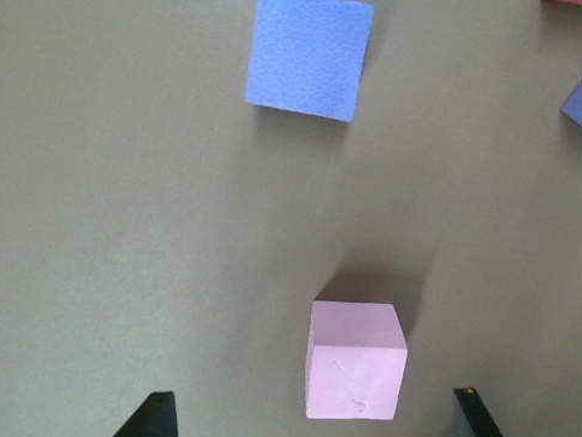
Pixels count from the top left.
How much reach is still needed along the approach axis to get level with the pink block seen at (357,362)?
14.1 cm ahead.
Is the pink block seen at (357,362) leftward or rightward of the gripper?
Right, judging by the image.
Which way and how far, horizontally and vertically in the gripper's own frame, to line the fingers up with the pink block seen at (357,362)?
The gripper should go 1.9 cm to the right and 4.8 cm down.
